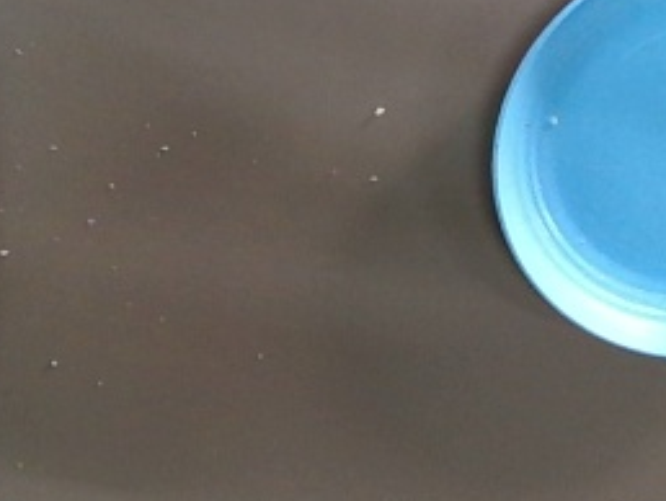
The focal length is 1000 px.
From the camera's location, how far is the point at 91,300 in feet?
1.683

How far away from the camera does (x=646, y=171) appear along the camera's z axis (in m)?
0.461

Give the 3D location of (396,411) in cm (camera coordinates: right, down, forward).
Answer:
(3.3, 8.3, 53.0)

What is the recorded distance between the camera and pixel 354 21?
447 millimetres

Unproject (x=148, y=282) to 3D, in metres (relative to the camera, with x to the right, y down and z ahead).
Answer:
(-0.091, 0.015, 0.507)

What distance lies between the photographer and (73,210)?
0.493 meters

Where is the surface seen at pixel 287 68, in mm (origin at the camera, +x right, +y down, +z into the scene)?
(-21, -84, 458)

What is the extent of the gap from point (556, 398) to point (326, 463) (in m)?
0.126

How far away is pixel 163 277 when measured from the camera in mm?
505

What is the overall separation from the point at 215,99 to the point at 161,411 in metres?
0.173

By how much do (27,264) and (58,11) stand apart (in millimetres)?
130

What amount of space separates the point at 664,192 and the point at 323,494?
242 mm

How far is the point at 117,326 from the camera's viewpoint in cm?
51.8

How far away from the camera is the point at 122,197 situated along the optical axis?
489 millimetres

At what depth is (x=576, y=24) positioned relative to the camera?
0.424 m

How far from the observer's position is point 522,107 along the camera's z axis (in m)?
0.441
